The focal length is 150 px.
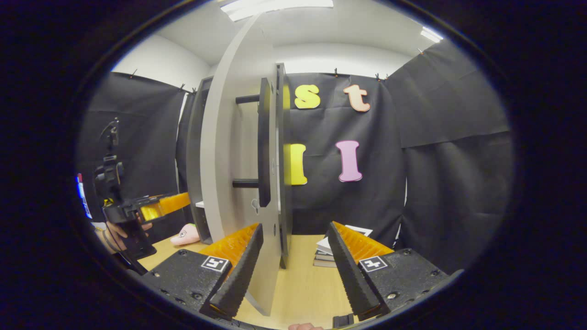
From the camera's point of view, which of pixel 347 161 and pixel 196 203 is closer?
pixel 196 203

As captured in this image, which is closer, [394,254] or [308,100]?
[394,254]

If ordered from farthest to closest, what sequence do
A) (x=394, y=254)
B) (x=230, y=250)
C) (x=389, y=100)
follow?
1. (x=389, y=100)
2. (x=230, y=250)
3. (x=394, y=254)

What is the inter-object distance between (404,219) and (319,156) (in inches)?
33.19

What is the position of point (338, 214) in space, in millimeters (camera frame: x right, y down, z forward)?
(294, 355, 923)

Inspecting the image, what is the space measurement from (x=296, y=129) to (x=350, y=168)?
467 mm

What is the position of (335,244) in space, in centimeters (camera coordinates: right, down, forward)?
(3.5, 7.3, 10.6)

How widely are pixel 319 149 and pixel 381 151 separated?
0.440m

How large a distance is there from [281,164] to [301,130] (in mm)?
627

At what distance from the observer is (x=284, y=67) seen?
0.467 metres

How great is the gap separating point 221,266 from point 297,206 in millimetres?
923

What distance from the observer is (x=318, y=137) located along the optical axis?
95.8cm

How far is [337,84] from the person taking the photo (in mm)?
965

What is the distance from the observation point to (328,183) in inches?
36.79

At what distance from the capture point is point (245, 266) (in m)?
0.073

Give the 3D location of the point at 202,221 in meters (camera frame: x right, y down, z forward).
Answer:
(-0.392, 0.255, 0.496)

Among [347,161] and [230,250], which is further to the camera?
[347,161]

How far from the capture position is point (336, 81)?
969mm

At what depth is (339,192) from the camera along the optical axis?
924 millimetres

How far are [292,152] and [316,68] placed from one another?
922 millimetres

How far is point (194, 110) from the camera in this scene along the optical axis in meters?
0.461

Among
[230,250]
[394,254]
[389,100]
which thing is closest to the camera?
[394,254]

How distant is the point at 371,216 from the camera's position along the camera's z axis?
2.910 feet
